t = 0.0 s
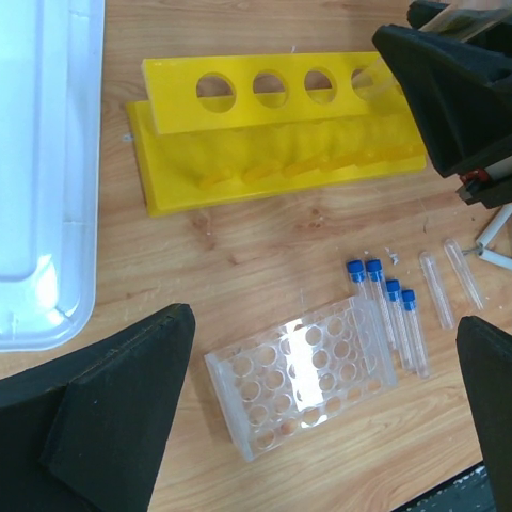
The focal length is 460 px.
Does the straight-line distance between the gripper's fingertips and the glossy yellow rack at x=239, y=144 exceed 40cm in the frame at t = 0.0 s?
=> nope
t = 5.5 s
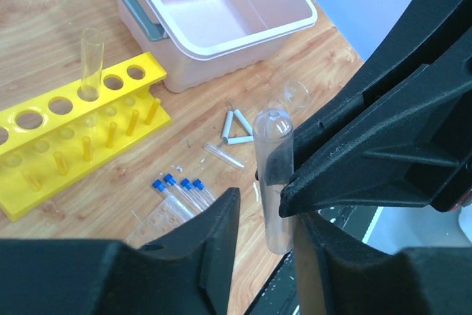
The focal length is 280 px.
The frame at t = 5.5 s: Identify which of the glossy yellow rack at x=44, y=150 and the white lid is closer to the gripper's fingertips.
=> white lid
